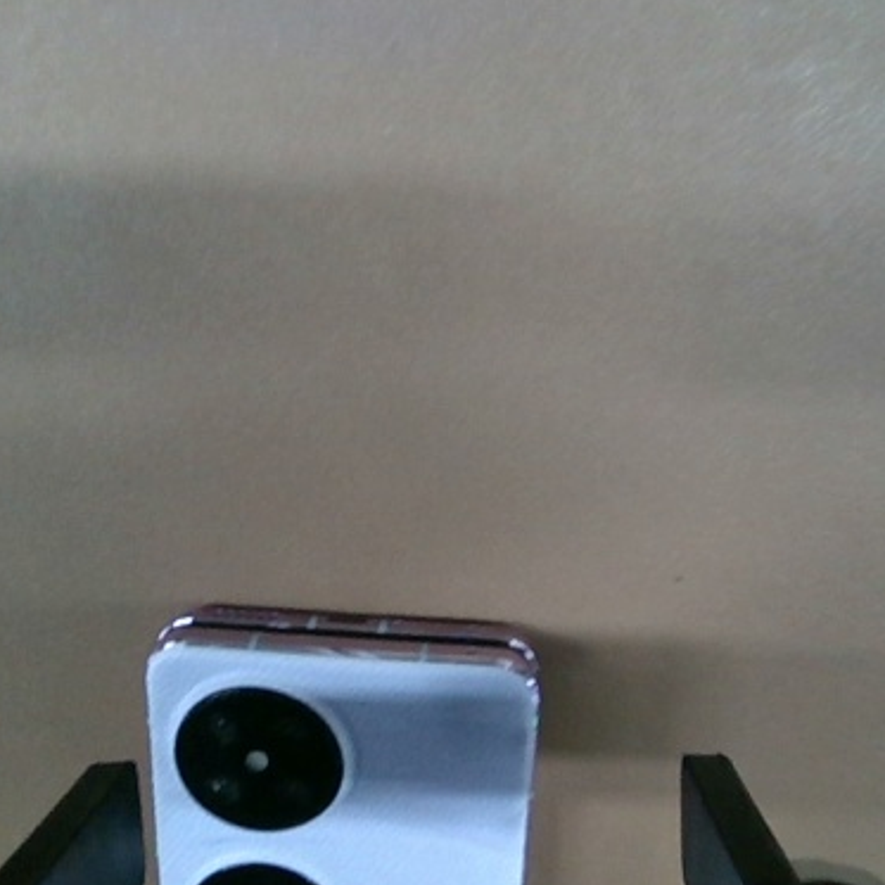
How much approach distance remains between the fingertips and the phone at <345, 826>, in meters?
0.009 meters
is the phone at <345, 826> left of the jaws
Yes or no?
Yes
